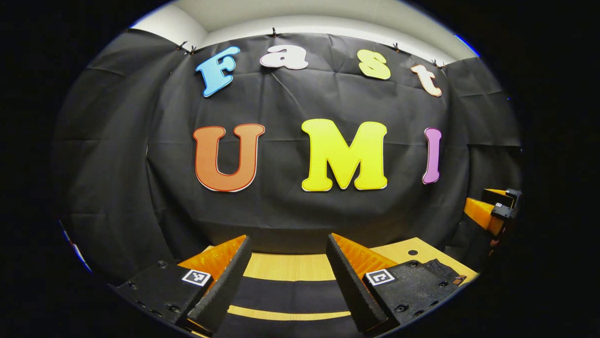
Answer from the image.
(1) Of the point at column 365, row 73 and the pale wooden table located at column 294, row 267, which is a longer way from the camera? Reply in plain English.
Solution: the point at column 365, row 73
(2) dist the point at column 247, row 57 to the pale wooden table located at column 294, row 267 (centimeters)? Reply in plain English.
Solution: Straight line: 108.4 centimetres.
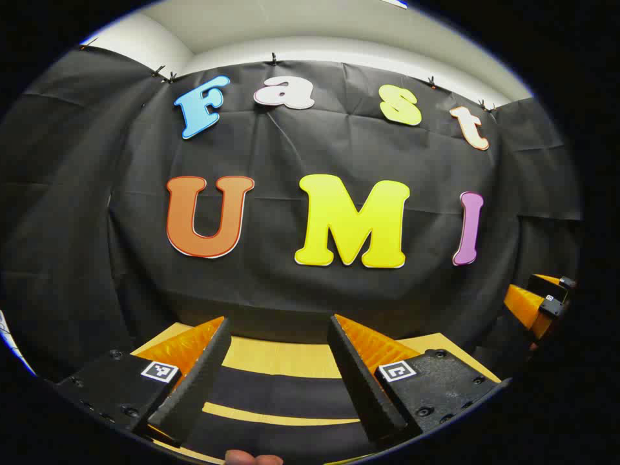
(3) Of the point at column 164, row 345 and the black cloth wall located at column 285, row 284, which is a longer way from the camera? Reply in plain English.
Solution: the black cloth wall located at column 285, row 284
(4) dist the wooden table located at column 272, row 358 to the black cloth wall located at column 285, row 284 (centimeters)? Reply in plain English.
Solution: Straight line: 26.9 centimetres.
